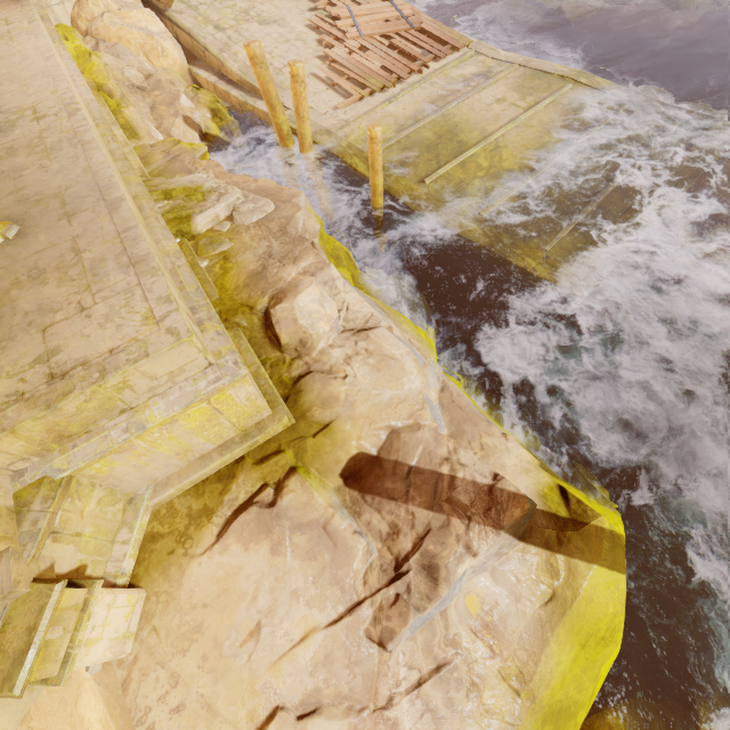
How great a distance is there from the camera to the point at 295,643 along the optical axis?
10.2 ft

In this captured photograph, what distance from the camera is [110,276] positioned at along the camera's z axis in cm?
321

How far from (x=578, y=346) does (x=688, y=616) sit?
4.13 m

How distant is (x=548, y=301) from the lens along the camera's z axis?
22.6 feet

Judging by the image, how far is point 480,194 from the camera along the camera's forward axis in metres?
7.95

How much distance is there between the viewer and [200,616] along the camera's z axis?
3174 mm

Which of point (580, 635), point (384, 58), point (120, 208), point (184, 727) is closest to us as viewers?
point (184, 727)

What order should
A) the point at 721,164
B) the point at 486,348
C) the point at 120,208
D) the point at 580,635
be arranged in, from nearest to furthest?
the point at 580,635 < the point at 120,208 < the point at 486,348 < the point at 721,164

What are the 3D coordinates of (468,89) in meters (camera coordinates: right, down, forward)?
(2.87, -7.65, 10.14)

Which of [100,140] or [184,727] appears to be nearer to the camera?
[184,727]

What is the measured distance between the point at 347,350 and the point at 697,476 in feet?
18.2

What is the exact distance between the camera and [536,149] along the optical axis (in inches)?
340

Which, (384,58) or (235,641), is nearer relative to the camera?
(235,641)

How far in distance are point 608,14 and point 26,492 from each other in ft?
68.9

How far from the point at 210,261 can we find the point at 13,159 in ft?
8.15

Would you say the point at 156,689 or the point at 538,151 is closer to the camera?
the point at 156,689

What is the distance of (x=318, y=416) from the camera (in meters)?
4.00

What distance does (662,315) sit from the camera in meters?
6.66

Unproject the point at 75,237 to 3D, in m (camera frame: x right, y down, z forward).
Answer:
(-2.82, -1.24, 3.56)

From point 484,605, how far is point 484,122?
10.5m

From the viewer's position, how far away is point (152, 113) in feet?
30.9

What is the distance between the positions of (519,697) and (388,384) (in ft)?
10.2

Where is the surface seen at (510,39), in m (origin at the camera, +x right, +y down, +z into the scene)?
(5.37, -12.03, 13.48)
